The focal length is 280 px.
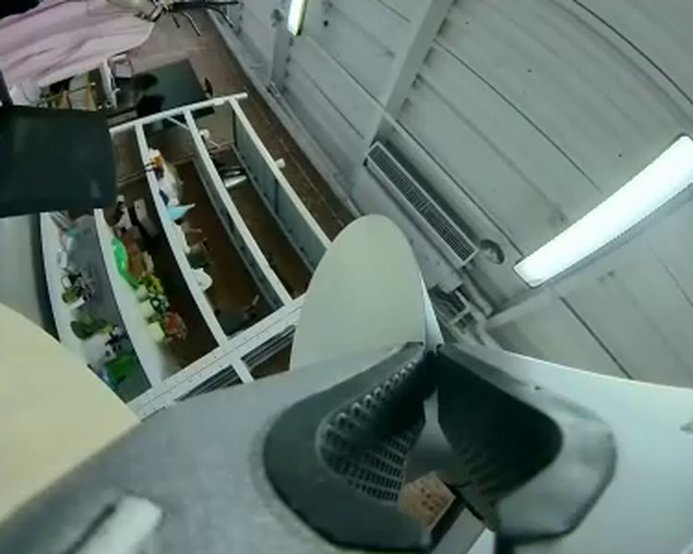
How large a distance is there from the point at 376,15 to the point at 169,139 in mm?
2404

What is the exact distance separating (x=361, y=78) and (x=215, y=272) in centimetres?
211.2

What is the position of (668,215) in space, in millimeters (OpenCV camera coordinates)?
(1481, -199, 740)

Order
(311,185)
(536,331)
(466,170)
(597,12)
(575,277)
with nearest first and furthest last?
(597,12)
(575,277)
(466,170)
(536,331)
(311,185)

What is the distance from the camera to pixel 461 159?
5.892ft

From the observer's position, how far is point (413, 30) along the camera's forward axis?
1.309 meters

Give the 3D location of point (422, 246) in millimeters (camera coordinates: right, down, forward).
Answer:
(612, -240, 2222)

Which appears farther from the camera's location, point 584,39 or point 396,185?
point 396,185

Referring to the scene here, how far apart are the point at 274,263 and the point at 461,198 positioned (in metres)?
1.615

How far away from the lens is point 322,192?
9.172 feet

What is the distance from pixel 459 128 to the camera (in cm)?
166.4

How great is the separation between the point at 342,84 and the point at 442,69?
1281 millimetres

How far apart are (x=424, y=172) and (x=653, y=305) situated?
198.5 cm

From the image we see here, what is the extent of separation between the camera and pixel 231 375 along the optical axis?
1985 millimetres

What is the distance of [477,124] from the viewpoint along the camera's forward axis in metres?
1.526

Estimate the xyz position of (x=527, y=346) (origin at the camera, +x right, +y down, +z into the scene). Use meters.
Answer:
(1.573, 0.706, 2.202)

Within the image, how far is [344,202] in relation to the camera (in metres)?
2.739

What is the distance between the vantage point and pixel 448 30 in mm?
1288

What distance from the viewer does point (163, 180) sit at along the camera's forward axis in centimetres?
199.8

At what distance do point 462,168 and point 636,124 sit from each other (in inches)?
48.03

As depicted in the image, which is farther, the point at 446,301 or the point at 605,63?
the point at 446,301

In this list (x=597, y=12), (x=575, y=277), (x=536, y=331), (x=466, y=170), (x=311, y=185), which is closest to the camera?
(x=597, y=12)

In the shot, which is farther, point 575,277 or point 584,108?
point 575,277
